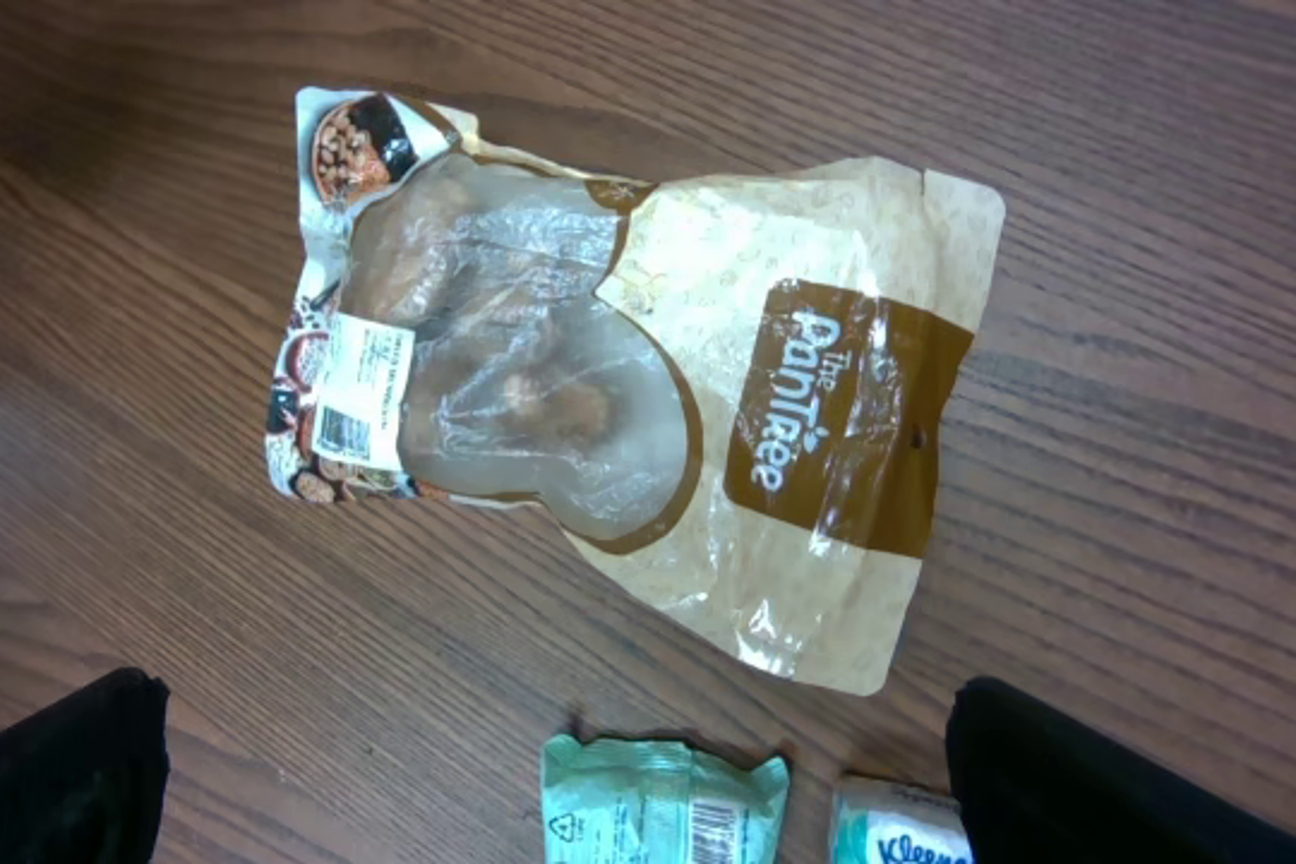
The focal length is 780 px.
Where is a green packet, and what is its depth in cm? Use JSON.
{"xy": [649, 802], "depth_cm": 24.7}
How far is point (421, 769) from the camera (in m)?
0.291
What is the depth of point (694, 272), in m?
0.226
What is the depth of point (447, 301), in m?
0.243
